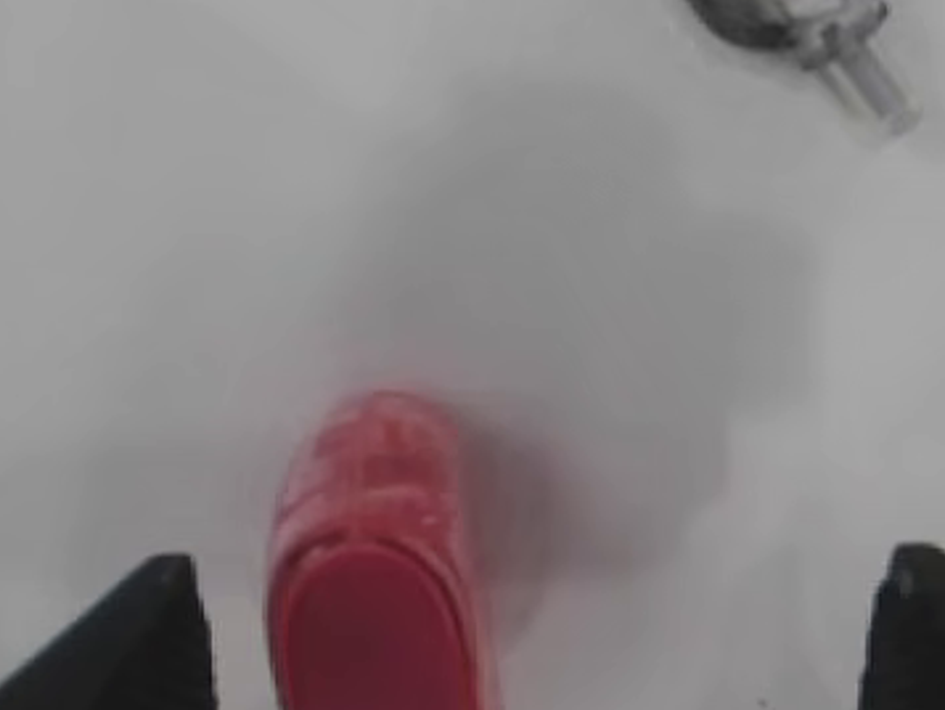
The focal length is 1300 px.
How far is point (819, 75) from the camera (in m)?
0.14
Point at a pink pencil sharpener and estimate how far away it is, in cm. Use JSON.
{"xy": [385, 605], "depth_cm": 11.7}
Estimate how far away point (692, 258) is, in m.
0.15
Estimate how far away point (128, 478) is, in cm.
14.9
